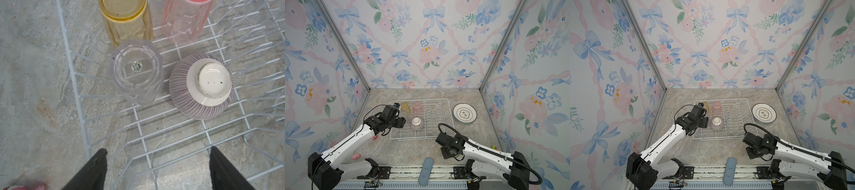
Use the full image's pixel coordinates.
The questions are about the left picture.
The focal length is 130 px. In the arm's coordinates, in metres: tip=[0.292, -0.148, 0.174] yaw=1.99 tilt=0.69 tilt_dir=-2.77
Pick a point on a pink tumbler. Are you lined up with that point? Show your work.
Pink tumbler: at (190, 0)
Going straight down, the gripper lands at: (150, 128)
Error right in the picture ≈ 0.052 m
Error up in the picture ≈ 0.165 m
Picture right, in the arm's axes = (cos(yaw), sin(yaw)) = (cos(1.99), sin(1.99)) = (-0.407, 0.913)
Picture up, in the arm's axes = (-sin(yaw), cos(yaw)) = (-0.913, -0.407)
Move = error right × picture right + error up × picture up = 0.052 × (-0.407, 0.913) + 0.165 × (-0.913, -0.407) = (-0.172, -0.020) m
Target = tip + move = (0.292, -0.148) + (-0.172, -0.020) = (0.120, -0.168) m
Distance to move = √((-0.172)² + (-0.020)²) = 0.173 m
Lined up (within 0.02 m)? 0.173 ≥ 0.02, so no
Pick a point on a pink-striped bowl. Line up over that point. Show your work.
Pink-striped bowl: at (202, 85)
Going straight down, the gripper lands at: (150, 128)
Error right in the picture ≈ 0.073 m
Error up in the picture ≈ 0.064 m
Picture right, in the arm's axes = (cos(yaw), sin(yaw)) = (cos(1.99), sin(1.99)) = (-0.407, 0.913)
Picture up, in the arm's axes = (-sin(yaw), cos(yaw)) = (-0.913, -0.407)
Move = error right × picture right + error up × picture up = 0.073 × (-0.407, 0.913) + 0.064 × (-0.913, -0.407) = (-0.088, 0.041) m
Target = tip + move = (0.292, -0.148) + (-0.088, 0.041) = (0.204, -0.107) m
Distance to move = √((-0.088)² + 0.041²) = 0.097 m
Lined up before moving (within 0.02 m)? 0.097 ≥ 0.02, so no
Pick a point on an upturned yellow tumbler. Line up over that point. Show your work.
Upturned yellow tumbler: at (125, 9)
Going straight down, the gripper lands at: (150, 128)
Error right in the picture ≈ -0.035 m
Error up in the picture ≈ 0.149 m
Picture right, in the arm's axes = (cos(yaw), sin(yaw)) = (cos(1.99), sin(1.99)) = (-0.407, 0.913)
Picture up, in the arm's axes = (-sin(yaw), cos(yaw)) = (-0.913, -0.407)
Move = error right × picture right + error up × picture up = -0.035 × (-0.407, 0.913) + 0.149 × (-0.913, -0.407) = (-0.122, -0.093) m
Target = tip + move = (0.292, -0.148) + (-0.122, -0.093) = (0.170, -0.241) m
Distance to move = √((-0.122)² + (-0.093)²) = 0.153 m
Lined up before moving (within 0.02 m)? 0.153 ≥ 0.02, so no
